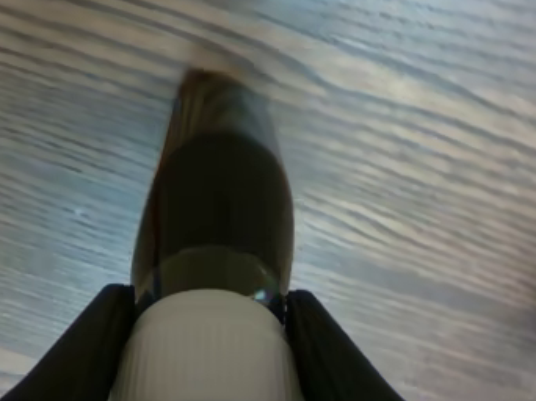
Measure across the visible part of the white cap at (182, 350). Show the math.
Physical size ≈ 2.3 cm
Endpoints: (124, 350), (289, 350)
Size in the image = 289 − 124 = 165 px
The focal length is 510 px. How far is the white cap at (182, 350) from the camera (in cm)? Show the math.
Distance = focal length × physical size ÷ size in the image = 510 × 2.3 ÷ 165 = 7.1 cm
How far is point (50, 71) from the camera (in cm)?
16.4
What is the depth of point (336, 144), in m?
0.168
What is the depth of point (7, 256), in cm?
19.3
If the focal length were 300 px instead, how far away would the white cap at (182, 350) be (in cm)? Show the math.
Distance = focal length × physical size ÷ size in the image = 300 × 2.3 ÷ 165 = 4.2 cm
